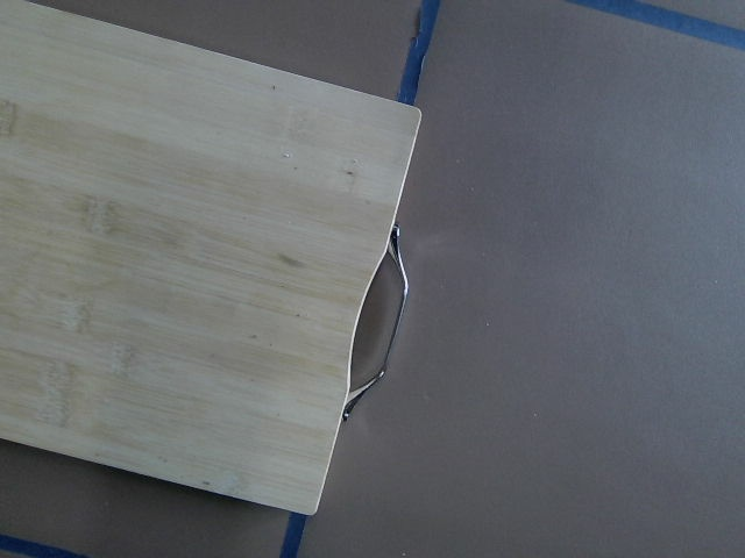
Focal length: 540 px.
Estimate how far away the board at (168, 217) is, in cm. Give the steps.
Actual span: about 24.1 cm
Endpoints: (103, 463), (212, 52)
Span in the image = sqrt((212 - 103)^2 + (463 - 52)^2) = 425 px
Depth = focal length * actual span / span in the image = 540 * 24.1 / 425 = 30.6 cm
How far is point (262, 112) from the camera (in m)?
0.294
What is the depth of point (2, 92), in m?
0.289
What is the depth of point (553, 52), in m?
0.302
